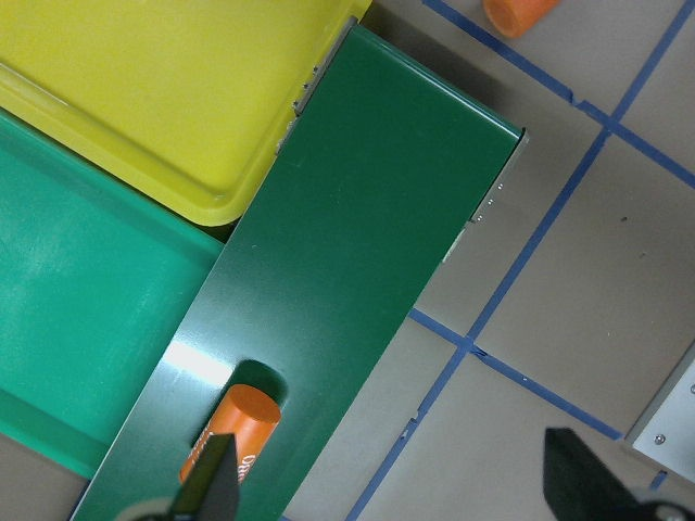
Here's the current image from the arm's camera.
Prompt: On the wrist camera, does the arm need to shift up or down to be pointed dead at the green tray near x=102, y=270?
A. up
B. down
Response: A. up

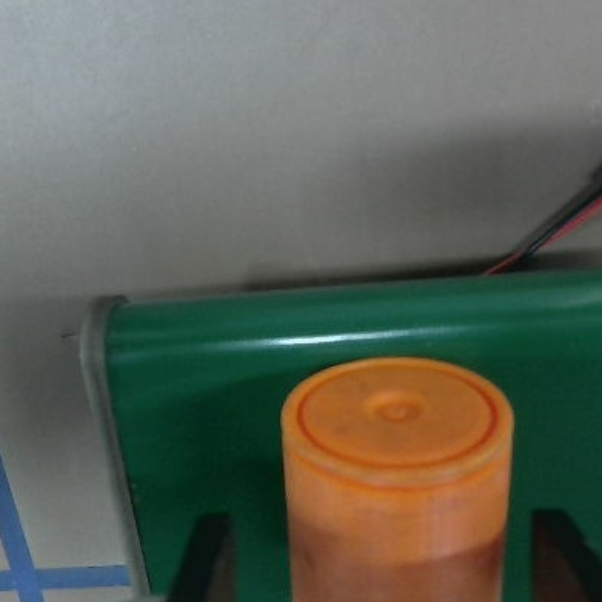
Prompt: On the wrist camera, does the arm need to shift up or down to be pointed dead at the printed orange cylinder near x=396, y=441?
A. down
B. up
Response: B. up

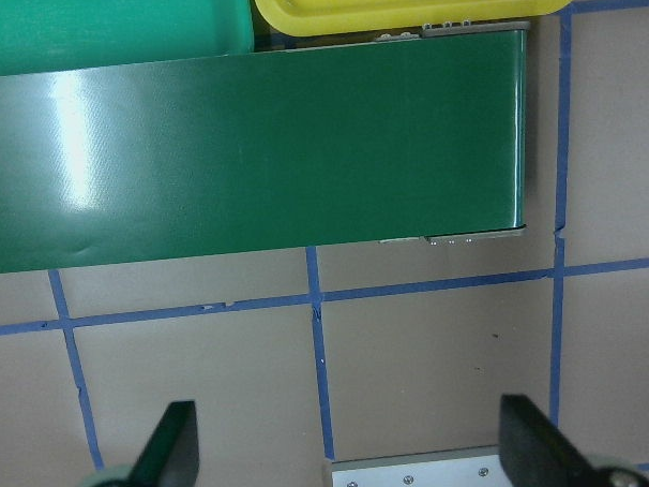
Prompt: On the wrist camera, does the arm need to shift up or down to be pointed dead at the yellow tray near x=302, y=3?
A. up
B. down
Response: A. up

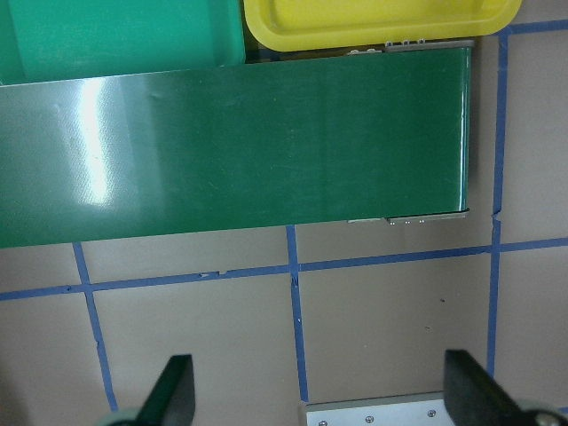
Prompt: On the wrist camera, does the arm need to shift up or down to be pointed dead at the yellow tray near x=287, y=26?
A. down
B. up
Response: B. up

